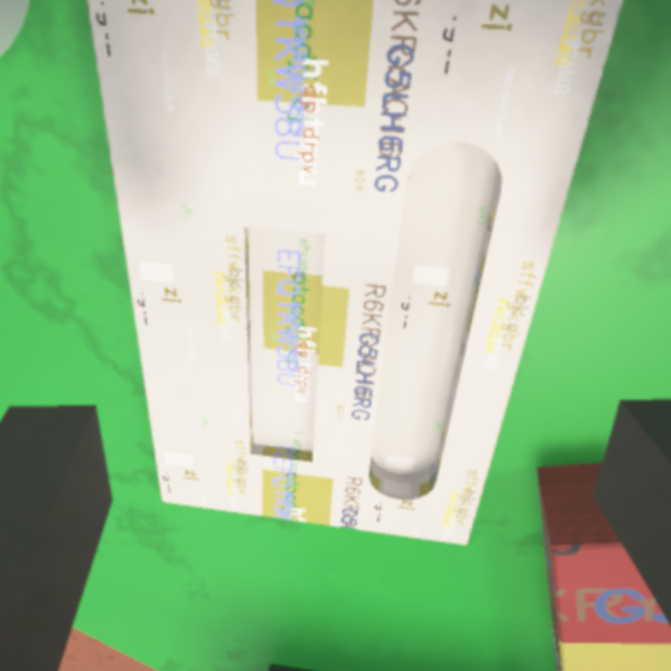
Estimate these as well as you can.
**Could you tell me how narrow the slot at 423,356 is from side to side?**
~0.018 meters

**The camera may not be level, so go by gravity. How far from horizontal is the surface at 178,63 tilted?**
~0°

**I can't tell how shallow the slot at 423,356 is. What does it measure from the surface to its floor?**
~0.010 meters

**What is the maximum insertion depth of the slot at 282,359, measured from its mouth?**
~0.004 meters

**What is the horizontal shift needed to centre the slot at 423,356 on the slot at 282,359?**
~0.033 meters

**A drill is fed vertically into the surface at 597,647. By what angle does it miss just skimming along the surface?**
~90°

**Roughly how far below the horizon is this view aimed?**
~54°

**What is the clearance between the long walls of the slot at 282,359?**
~0.017 meters

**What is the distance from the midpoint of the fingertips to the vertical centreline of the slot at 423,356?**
~0.027 meters

